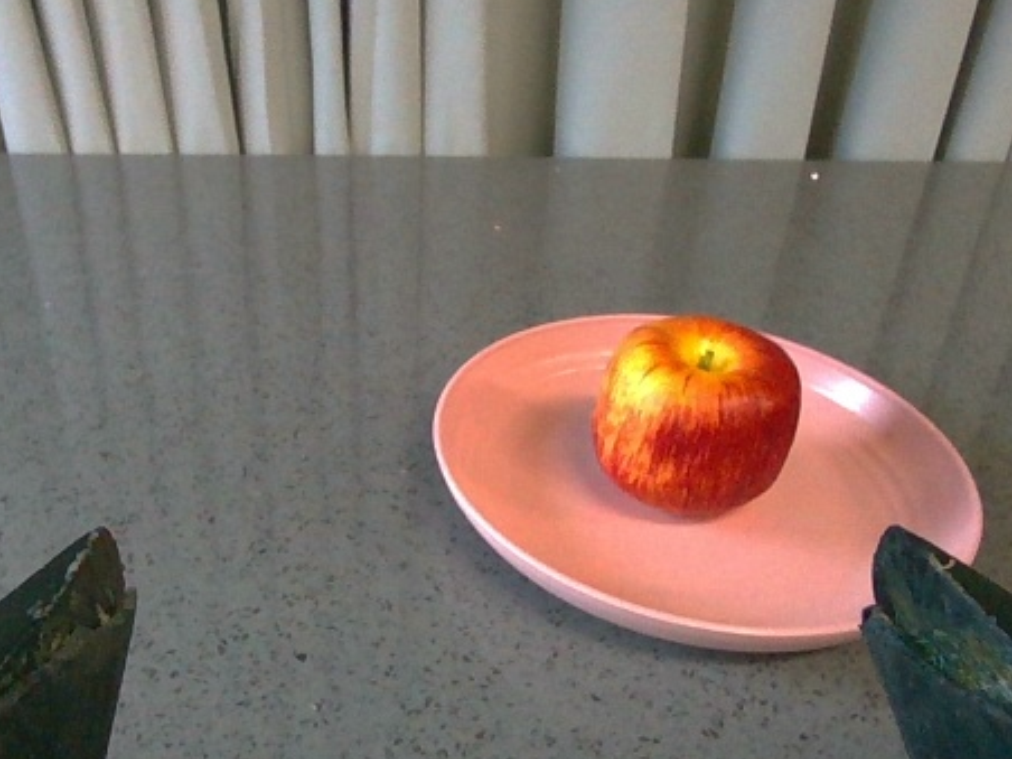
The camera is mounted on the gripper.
> How long would a straight line from the plate located at (809, 567) to the apple located at (695, 417) be?
6.9 cm.
> Check whether the apple measures more than 3 cm from side to side.
Yes.
